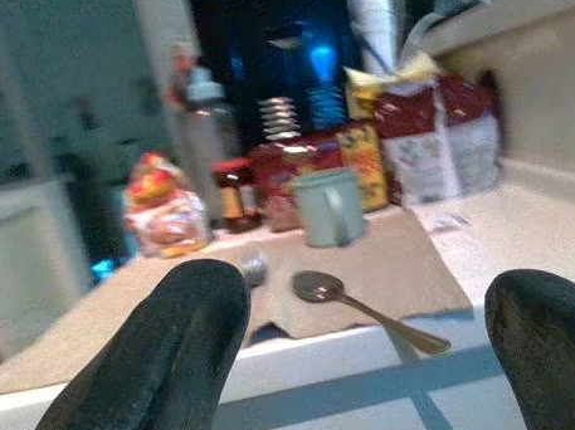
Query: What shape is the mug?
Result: The mug is roughly cylindrical with a handle on its side.
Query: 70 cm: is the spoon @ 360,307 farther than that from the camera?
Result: no
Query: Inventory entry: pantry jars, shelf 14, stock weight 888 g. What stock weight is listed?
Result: The listed stock weight is 888 g.
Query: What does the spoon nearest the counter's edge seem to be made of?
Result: It seems to be made of metal.
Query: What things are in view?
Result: Mug, spoon, mat, jar, bottle, food packets
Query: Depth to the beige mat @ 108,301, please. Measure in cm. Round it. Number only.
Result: 59
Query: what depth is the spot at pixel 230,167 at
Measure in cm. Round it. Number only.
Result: 78
